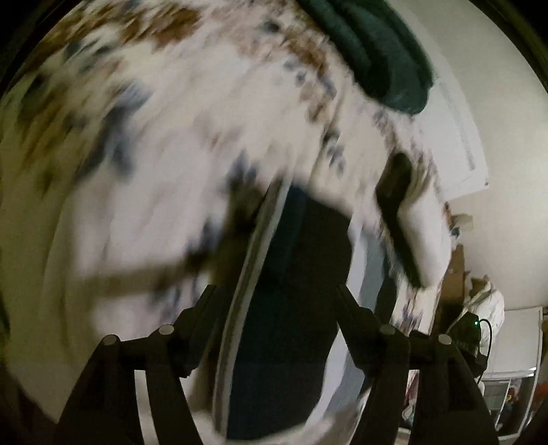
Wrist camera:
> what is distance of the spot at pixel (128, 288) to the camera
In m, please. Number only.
0.123
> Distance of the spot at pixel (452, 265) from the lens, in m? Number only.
1.399
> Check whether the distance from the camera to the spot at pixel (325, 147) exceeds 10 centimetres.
yes
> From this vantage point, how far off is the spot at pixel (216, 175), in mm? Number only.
180
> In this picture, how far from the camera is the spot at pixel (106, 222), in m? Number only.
0.116
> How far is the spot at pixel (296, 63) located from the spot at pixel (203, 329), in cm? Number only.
39.0
